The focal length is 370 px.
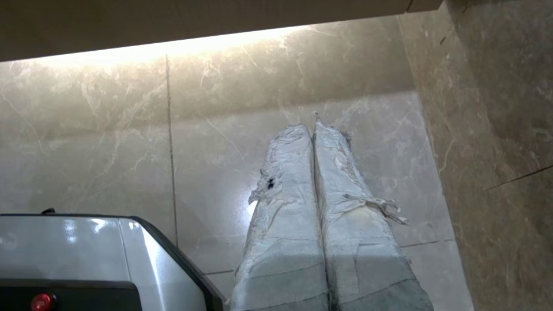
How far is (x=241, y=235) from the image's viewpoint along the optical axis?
0.781 meters

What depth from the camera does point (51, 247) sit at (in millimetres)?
529

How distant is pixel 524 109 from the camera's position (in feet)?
1.700

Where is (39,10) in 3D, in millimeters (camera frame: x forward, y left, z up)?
(538, 347, 213)

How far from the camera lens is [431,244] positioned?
770mm

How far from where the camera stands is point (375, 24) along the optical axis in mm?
932

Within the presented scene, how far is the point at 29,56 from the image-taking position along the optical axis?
2.093 feet

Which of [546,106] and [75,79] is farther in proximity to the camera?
[75,79]

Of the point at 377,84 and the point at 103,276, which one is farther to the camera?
the point at 377,84

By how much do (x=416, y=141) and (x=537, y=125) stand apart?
13.56 inches

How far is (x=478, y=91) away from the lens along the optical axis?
24.65 inches

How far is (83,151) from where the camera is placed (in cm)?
82.1

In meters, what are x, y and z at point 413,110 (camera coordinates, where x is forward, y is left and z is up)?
(0.865, -0.324, 0.106)

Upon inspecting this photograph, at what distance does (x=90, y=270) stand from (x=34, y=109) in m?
0.514

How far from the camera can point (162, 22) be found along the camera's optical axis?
60.8 centimetres

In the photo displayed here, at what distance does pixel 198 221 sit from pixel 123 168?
20.7 centimetres

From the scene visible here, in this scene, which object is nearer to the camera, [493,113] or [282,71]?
[493,113]

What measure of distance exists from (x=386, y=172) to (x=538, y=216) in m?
0.327

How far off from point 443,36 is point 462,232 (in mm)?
393

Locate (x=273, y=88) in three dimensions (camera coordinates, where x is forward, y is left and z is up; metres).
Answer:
(0.870, 0.007, 0.157)

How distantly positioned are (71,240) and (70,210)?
0.955ft
